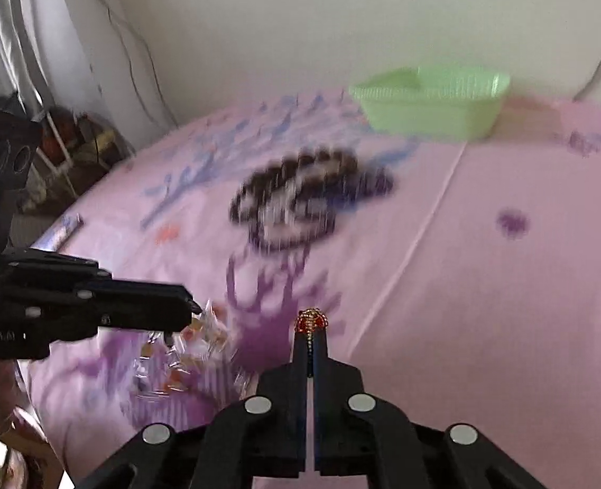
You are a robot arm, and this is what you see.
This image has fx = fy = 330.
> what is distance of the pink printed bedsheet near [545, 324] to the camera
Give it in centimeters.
12.7cm.
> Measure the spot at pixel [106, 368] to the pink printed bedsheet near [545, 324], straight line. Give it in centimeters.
27.6cm.
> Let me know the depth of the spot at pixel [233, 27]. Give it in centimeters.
52.4cm.
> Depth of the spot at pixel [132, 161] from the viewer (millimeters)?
583mm.
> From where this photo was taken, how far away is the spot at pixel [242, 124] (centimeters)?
52.9cm.
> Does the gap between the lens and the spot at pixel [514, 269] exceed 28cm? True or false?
False.
